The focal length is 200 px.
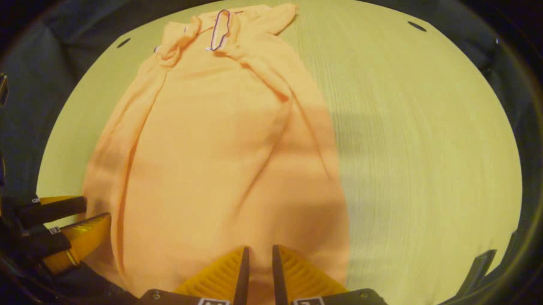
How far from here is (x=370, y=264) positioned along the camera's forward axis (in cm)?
11.1

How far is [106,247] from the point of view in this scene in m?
0.132

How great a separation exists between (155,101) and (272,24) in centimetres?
21.6

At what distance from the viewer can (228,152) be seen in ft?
0.529

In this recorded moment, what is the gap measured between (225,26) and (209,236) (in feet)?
1.026

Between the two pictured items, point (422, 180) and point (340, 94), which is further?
point (340, 94)

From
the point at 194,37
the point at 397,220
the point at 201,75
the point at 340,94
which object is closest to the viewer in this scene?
the point at 397,220

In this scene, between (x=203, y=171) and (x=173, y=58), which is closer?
(x=203, y=171)

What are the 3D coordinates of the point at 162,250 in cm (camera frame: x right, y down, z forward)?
(-10.1, 10.1, 13.4)

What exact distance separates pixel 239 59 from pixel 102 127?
233 millimetres

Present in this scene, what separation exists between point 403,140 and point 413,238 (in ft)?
0.328

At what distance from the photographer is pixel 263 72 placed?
0.592 feet

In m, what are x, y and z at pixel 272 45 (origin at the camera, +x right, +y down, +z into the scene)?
(0.004, -0.150, 0.201)

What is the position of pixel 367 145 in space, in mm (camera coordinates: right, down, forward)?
(83, -8, 149)

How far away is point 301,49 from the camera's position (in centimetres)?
21.2

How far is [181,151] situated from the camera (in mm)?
169

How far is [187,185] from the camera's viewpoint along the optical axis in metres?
0.155

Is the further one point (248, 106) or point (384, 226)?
point (248, 106)

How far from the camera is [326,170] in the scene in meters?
0.144

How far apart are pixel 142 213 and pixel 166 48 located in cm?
25.6

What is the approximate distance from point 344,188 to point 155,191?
170mm

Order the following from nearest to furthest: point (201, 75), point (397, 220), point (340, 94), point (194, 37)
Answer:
point (397, 220)
point (340, 94)
point (201, 75)
point (194, 37)

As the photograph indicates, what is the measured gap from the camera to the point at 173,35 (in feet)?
0.886
